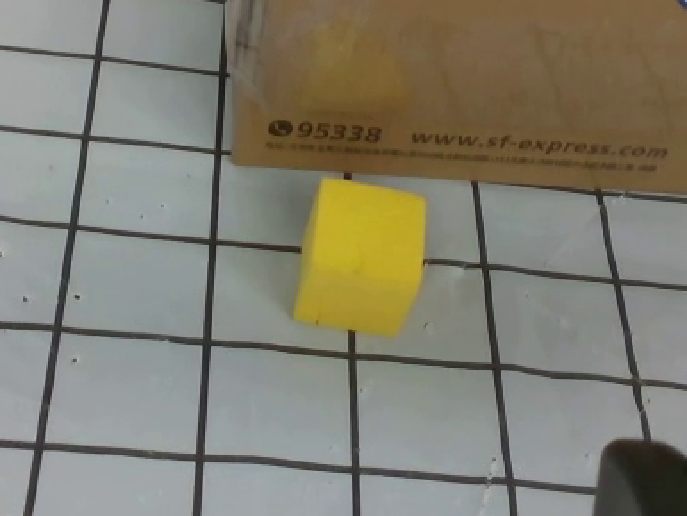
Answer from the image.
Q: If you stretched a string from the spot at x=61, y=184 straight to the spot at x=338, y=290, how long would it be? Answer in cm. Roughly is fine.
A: 11cm or so.
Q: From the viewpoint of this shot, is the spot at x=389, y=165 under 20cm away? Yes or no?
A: no
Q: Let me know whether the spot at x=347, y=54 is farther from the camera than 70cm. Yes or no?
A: no
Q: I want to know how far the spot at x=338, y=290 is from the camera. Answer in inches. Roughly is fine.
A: Close to 14in.
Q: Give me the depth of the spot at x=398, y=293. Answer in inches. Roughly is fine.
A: Roughly 14in from the viewpoint.
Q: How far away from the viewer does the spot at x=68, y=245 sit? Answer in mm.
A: Somewhere near 366mm.
